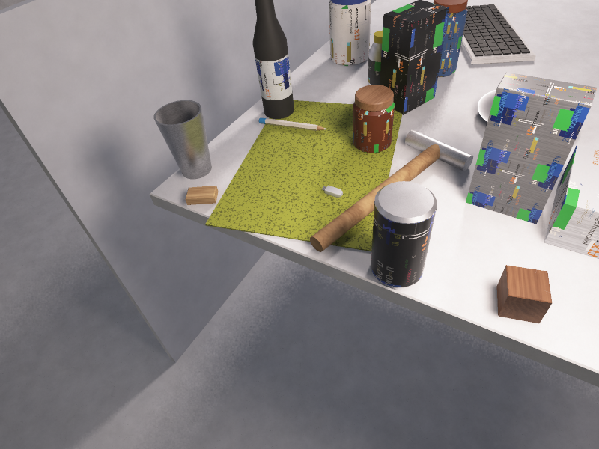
Query: Give the depth of the box near (527, 144) relative to the camera.
Result: 19.6 inches.
Query: Guess how far the pencil near (290, 124) is from the lens.
Result: 30.4 inches or so.
Query: Compare the depth of the jar near (373, 118) and the surface at (246, 328). Which is farther?
Result: That would be the surface at (246, 328).
Query: what depth is the hammer near (405, 173) at
Result: Its depth is about 24.6 inches.
Query: From where this photo was taken, how far away is the surface at (115, 395)?
Result: That's 54.1 inches.
Query: Please report the distance between the lens and the surface at (558, 230).
Result: The surface at (558, 230) sits about 20.4 inches away.
Query: Give the depth of the surface at (286, 207) relative to the camera.
Result: About 24.7 inches.
Query: From the camera's viewpoint, is the surface at (56, 385) closer in than the surface at (554, 196)? Reply YES or NO.
Result: NO
